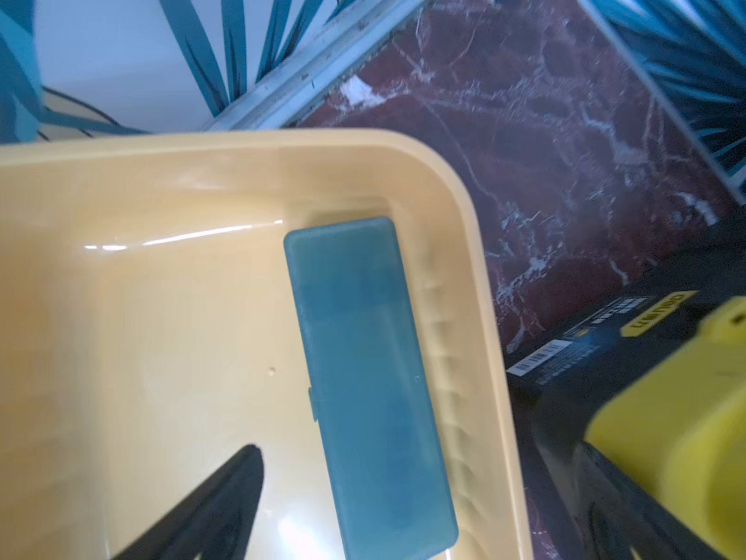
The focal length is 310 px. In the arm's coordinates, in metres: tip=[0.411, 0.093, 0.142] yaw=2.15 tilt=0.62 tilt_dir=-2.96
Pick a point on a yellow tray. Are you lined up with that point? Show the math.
Yellow tray: pixel (138, 354)
Where the gripper would land if it went straight down: (374, 385)
Gap right in the image ~ -0.135 m
Gap up in the image ~ 0.018 m
Image right, in the arm's axes = (cos(yaw), sin(yaw)) = (cos(2.15), sin(2.15)) = (-0.547, 0.837)
Image up, in the arm's axes = (-sin(yaw), cos(yaw)) = (-0.837, -0.547)
Move = gap right * image right + gap up * image up = -0.135 * (-0.547, 0.837) + 0.018 * (-0.837, -0.547) = (0.059, -0.123) m
Goal = tip + move = (0.411, 0.093) + (0.059, -0.123) = (0.470, -0.030) m
Distance to move = sqrt(0.059**2 + (-0.123)**2) = 0.136 m
Lined up (within 0.02 m)? 0.136 >= 0.02, so no
